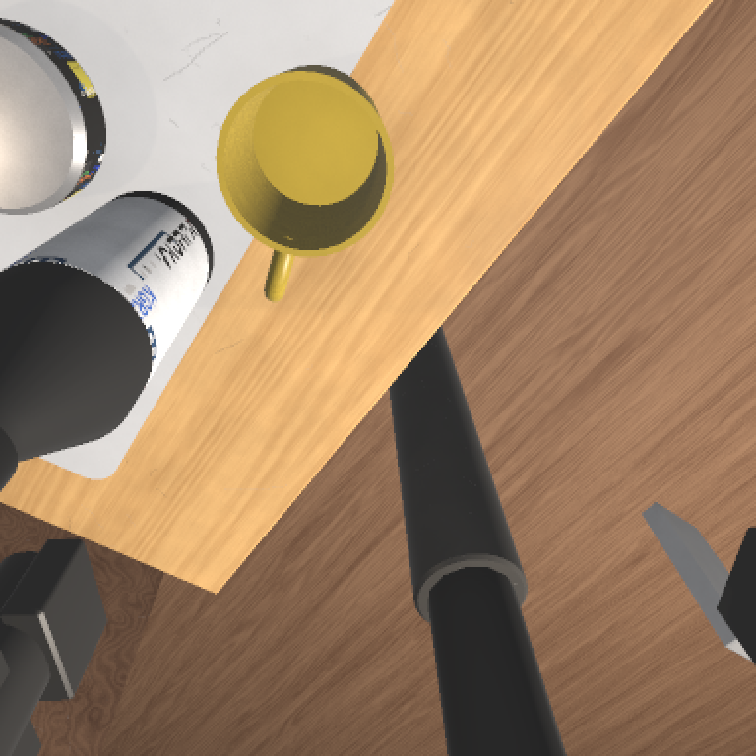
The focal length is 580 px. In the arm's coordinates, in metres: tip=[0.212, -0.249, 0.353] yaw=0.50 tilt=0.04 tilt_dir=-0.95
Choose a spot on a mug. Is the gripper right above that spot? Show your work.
Mug: pixel (304, 166)
Where the gripper would land: (369, 209)
Error right in the picture ~ -0.035 m
Error up in the picture ~ 0.024 m
Picture right, in the arm's axes = (cos(yaw), sin(yaw)) = (cos(0.50), sin(0.50)) = (0.878, 0.479)
Picture up, in the arm's axes = (-sin(yaw), cos(yaw)) = (-0.479, 0.878)
Move = error right * picture right + error up * picture up = -0.035 * (0.878, 0.479) + 0.024 * (-0.479, 0.878) = (-0.042, 0.004) m
New position = tip + move = (0.212, -0.249) + (-0.042, 0.004) = (0.170, -0.245) m
Length of the move = sqrt((-0.042)**2 + 0.004**2) = 0.042 m
Lined up (within 0.02 m)? 0.042 >= 0.02, so no
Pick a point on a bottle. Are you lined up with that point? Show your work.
Bottle: pixel (50, 353)
Where the gripper would land: (369, 209)
Error right in the picture ~ -0.107 m
Error up in the picture ~ -0.006 m
Picture right, in the arm's axes = (cos(yaw), sin(yaw)) = (cos(0.50), sin(0.50)) = (0.878, 0.479)
Picture up, in the arm's axes = (-sin(yaw), cos(yaw)) = (-0.479, 0.878)
Move = error right * picture right + error up * picture up = -0.107 * (0.878, 0.479) + (-0.006) * (-0.479, 0.878) = (-0.091, -0.057) m
New position = tip + move = (0.212, -0.249) + (-0.091, -0.057) = (0.121, -0.306) m
Length of the move = sqrt((-0.091)**2 + (-0.057)**2) = 0.107 m
Lined up (within 0.02 m)? 0.107 >= 0.02, so no
